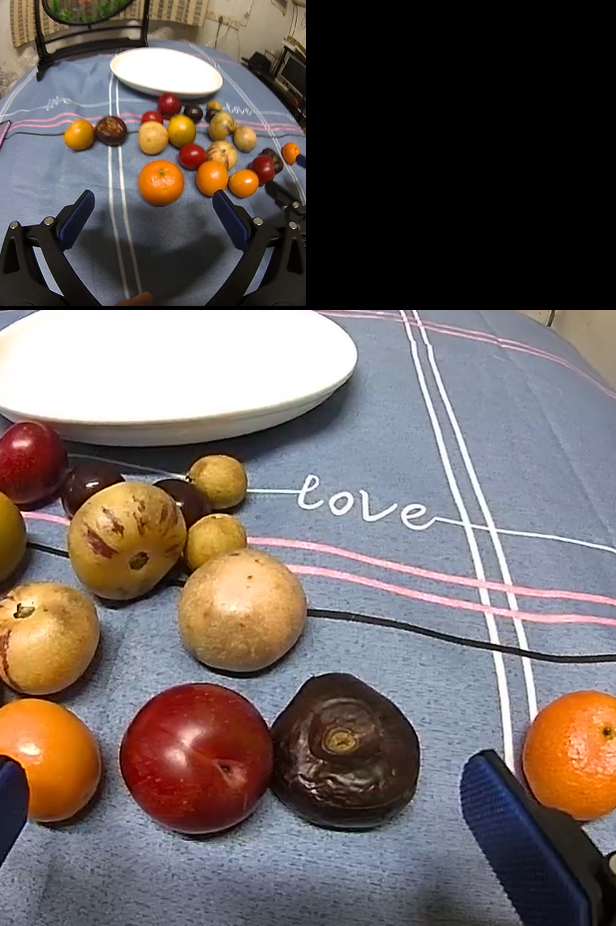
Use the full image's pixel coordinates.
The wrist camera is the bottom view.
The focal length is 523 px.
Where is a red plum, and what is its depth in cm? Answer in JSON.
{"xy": [196, 756], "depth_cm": 12.5}
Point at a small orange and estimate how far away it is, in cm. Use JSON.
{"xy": [581, 754], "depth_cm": 13.3}
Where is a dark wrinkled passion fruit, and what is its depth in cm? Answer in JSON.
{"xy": [345, 750], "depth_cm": 14.0}
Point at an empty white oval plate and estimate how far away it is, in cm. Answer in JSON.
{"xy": [168, 361], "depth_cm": 33.8}
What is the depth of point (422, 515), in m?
0.238
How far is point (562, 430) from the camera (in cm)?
30.4
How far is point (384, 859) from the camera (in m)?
0.138
